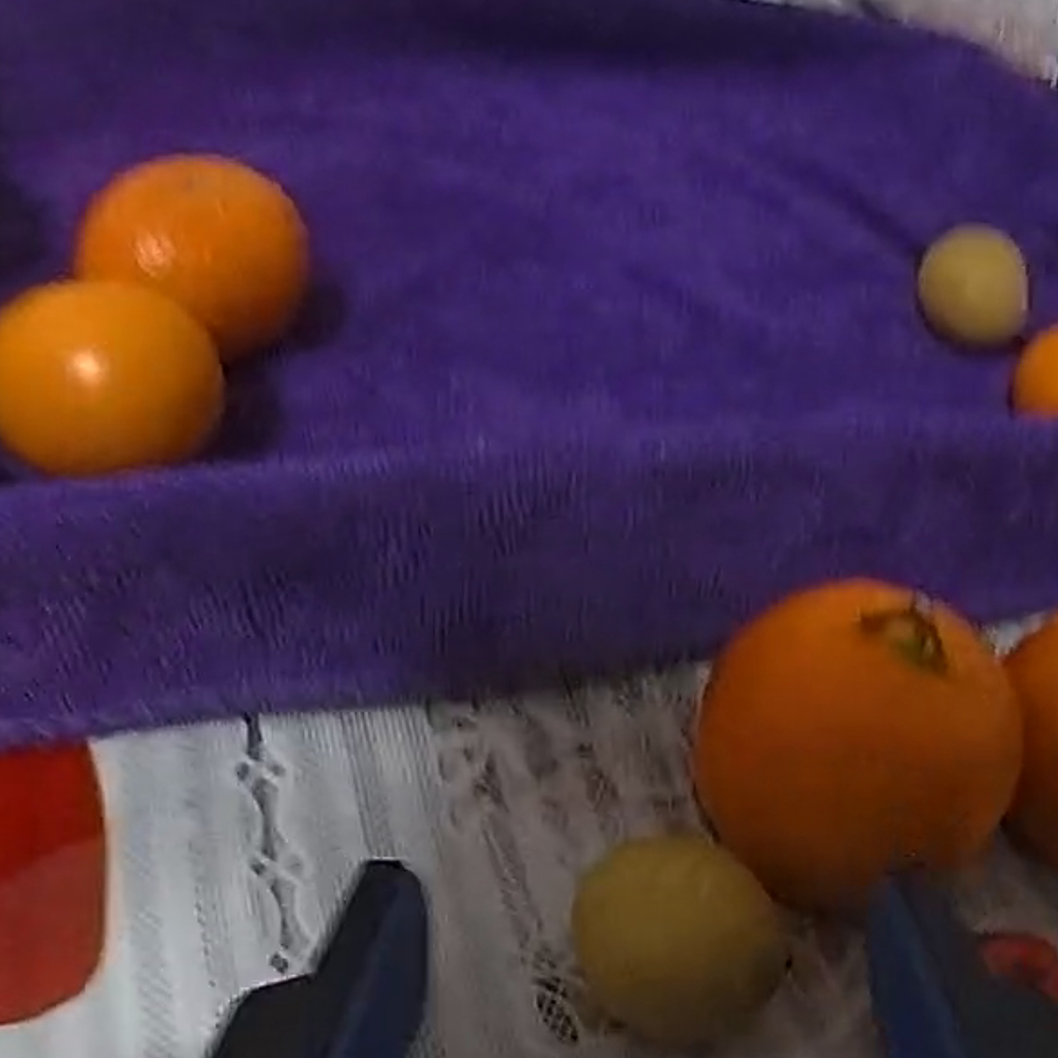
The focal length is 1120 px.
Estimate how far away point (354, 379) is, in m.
0.19
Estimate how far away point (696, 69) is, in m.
0.31
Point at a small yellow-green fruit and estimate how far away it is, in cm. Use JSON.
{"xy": [971, 285], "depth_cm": 23.7}
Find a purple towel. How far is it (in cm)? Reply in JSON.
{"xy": [609, 375], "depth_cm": 20.7}
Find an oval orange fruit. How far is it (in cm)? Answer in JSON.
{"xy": [861, 720], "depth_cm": 12.8}
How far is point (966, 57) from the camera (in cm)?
33.2
